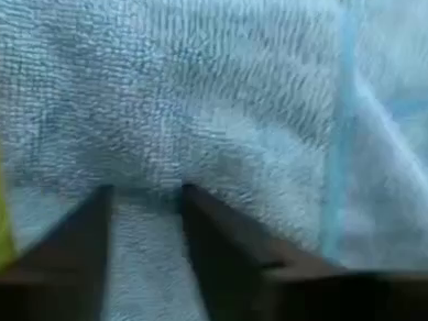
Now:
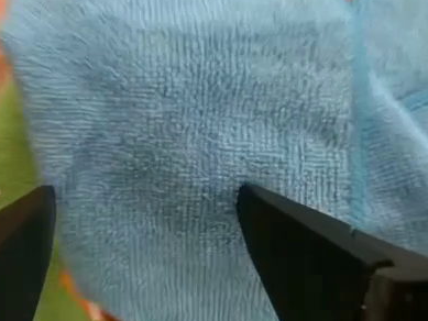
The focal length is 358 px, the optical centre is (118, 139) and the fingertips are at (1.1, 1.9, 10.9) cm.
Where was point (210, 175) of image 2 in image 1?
[181, 161]
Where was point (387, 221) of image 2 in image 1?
[358, 229]
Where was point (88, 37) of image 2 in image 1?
out of view
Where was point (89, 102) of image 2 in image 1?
[58, 70]
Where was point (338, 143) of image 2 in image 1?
[316, 141]
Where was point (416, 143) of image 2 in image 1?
[393, 150]
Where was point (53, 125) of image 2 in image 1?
[17, 92]
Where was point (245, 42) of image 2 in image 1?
[232, 23]
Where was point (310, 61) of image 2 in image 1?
[297, 51]
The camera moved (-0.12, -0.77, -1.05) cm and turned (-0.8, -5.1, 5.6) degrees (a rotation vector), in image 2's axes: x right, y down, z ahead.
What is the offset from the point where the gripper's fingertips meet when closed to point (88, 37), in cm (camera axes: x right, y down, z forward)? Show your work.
In image 1: out of view, so can't triangulate
Depth by eye ≈ 11.2 cm
Right of the camera = (x - centre x) * depth / focal length = (88 - 118) * 11.2 / 358 = -0.9 cm
Down from the camera = (y - centre y) * depth / focal length = (37 - 139) * 11.2 / 358 = -3.2 cm
From the fingertips = (right, down, depth) - fingertips = (-0.9, -3.2, 11.2) - (1.1, 1.9, 10.9) = (-2.0, -5.1, 0.3) cm
If I closed now, would that point be between the fingertips? no
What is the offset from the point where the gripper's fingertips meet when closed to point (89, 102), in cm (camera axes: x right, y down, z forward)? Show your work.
In image 1: (58, 70)
Lens distortion: small
Without the rotation = (58, 70) rotated by (0.8, 5.1, -5.6) degrees = (84, 70)
Shift in y = 70 - 102 = -32 px
Pixels from centre = 70 - 139 = -69 px
Depth = (focal length * move down - pixels from centre * move ahead) / shift = (358 * (-0.77) - (-69) * (-1.05)) / (-32) = (-275.66 - 72.45) / (-32) = -348.11 / (-32) = 10.9 cm
Right of the camera = (x - centre x) * depth / focal length = (89 - 118) * 10.9 / 358 = -0.9 cm
Down from the camera = (y - centre y) * depth / focal length = (102 - 139) * 10.9 / 358 = -1.1 cm
From the fingertips = (right, down, depth) - fingertips = (-0.9, -1.1, 10.9) - (1.1, 1.9, 10.9) = (-2.0, -3.0, 0.0) cm
If I closed now, would that point be between the fingertips? no
